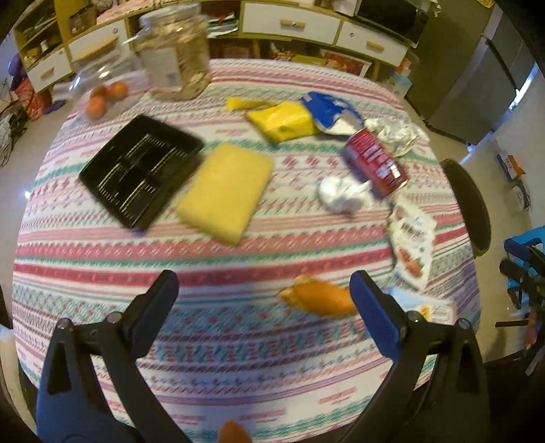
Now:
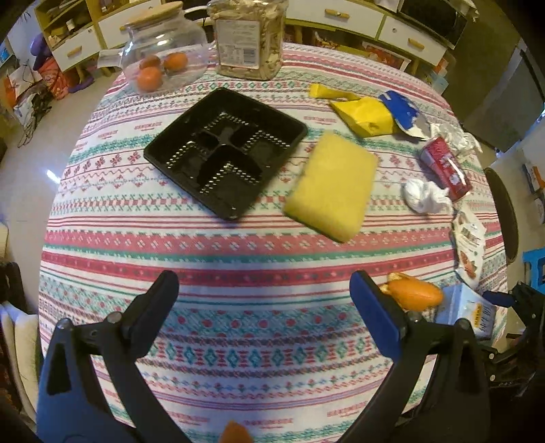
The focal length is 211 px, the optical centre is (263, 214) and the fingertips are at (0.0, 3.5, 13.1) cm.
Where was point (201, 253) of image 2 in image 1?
[117, 259]
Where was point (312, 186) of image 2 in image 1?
[200, 195]
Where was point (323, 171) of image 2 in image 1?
[211, 180]
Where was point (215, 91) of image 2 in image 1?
[136, 118]
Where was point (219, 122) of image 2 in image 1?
[141, 145]
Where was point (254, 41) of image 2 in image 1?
[173, 65]
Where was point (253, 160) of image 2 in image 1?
[160, 176]
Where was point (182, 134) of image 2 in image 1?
[109, 159]
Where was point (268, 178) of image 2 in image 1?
[173, 190]
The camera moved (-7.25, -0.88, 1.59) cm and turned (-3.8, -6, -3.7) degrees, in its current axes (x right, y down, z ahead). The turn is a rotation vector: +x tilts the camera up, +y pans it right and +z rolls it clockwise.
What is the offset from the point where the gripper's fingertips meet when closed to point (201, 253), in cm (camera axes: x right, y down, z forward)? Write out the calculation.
In image 1: (117, 259)
Lens distortion: too large to triangulate
Depth ≈ 16.4 cm
Right of the camera ≈ -5.0 cm
Down from the camera ≈ 3.1 cm
From the fingertips = (right, down, depth) − fingertips = (-5.0, 3.1, 16.4) − (0.0, 3.5, 13.1) = (-5.0, -0.4, 3.3) cm
If I closed now, would that point be between the fingertips? no
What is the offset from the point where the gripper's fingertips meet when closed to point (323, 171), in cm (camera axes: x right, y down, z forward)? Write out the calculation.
In image 1: (211, 180)
Lens distortion: small
Corrected for the turn = (211, 180) rotated by (3.8, 6, 3.7) degrees = (236, 164)
Parallax in x = 236 − 323 = -87 px
Pixels from centre = 236 − 263 = -27 px
Depth = (focal length × move right − pixels from centre × move ahead) / parallax = (211 × (-7.25) − (-27) × 1.59) / (-87) = (-1529.75 − (-42.93)) / (-87) = -1486.82 / (-87) = 17.1 cm
Right of the camera ≈ 5.1 cm
Down from the camera ≈ -3.6 cm
From the fingertips = (right, down, depth) − fingertips = (5.1, -3.6, 17.1) − (0.0, 3.5, 13.1) = (5.1, -7.1, 4.0) cm
If I closed now, would that point be between the fingertips? no
